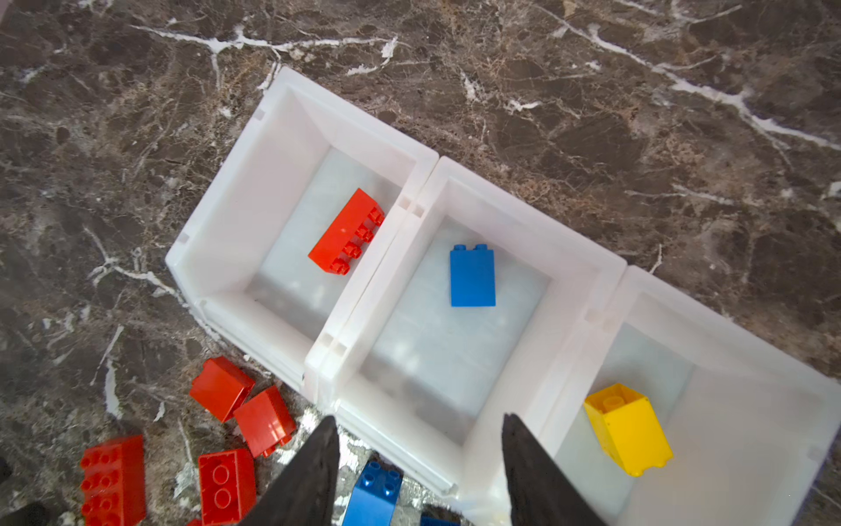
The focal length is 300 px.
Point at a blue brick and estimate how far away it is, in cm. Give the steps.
Pixel: (471, 278)
Opposite edges: (472, 250), (473, 306)
Span in the image = √((473 − 472)² + (306 − 250)²) = 56 px
Physical span ≈ 3.8 cm
Distance = focal length × physical span / span in the image = 300 × 3.8 / 56 = 20.4 cm
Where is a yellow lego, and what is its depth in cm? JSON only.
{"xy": [620, 411], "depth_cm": 19.6}
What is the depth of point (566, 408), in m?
0.157
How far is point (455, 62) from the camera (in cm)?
26.9
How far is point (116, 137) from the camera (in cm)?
29.1
